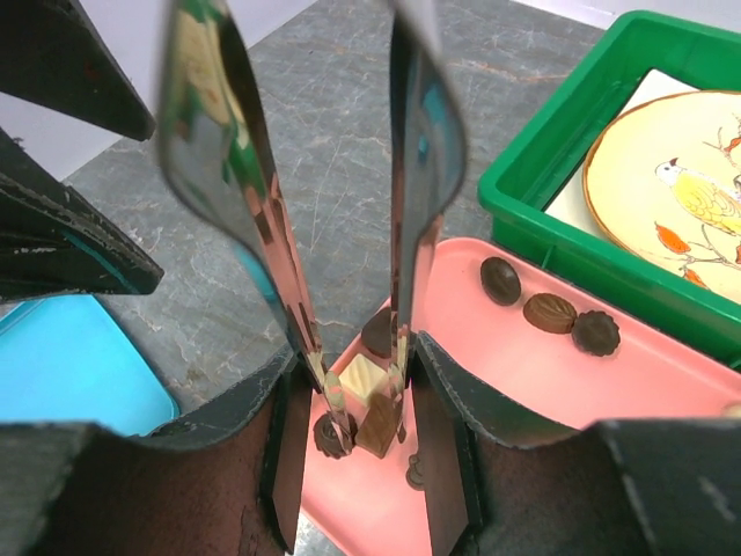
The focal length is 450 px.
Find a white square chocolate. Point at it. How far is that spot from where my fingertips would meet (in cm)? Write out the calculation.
Where the fingertips would meet: pixel (362, 342), depth ≈ 14.9 cm
White square chocolate: pixel (364, 377), depth ≈ 29.3 cm
Forward = object depth - fingertip depth = 29.3 - 14.9 = 14.4 cm
Right of the fingertips ≈ -0.1 cm
Down from the fingertips ≈ 4.3 cm
Distance = √(forward² + right² + down²) = √(14.4² + (-0.1)² + 4.3²) = 15.0 cm
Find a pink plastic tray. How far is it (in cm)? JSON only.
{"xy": [359, 498], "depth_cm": 27.1}
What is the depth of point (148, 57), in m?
0.512
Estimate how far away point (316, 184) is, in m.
0.408
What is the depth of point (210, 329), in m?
0.347
